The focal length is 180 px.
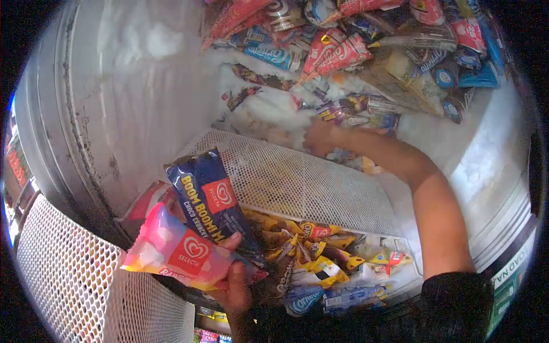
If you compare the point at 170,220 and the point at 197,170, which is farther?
the point at 197,170

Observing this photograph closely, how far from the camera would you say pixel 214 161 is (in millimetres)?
175

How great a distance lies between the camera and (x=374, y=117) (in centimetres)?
45.3

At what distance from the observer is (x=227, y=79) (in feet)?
1.449

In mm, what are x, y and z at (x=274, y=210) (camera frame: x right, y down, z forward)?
(0, 57, 268)

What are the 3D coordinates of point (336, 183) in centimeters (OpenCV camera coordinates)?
(13.9, 2.2, 37.6)

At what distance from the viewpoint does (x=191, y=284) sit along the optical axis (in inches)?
4.49

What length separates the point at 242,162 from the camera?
1.107ft

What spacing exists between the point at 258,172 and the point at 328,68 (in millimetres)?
245

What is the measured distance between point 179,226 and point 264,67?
0.361 m

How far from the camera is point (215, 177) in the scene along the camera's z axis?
17.3 cm

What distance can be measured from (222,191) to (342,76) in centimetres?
41.6

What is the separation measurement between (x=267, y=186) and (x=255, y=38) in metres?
0.279

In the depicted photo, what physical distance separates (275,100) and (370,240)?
44.2 cm

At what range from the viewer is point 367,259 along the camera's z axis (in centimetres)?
23.5

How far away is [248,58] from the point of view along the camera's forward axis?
31.4 cm

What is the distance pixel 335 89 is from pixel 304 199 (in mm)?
312

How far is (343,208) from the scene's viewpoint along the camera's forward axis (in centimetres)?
31.3

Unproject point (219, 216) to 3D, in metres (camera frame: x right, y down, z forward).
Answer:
(-0.057, 0.044, 0.172)
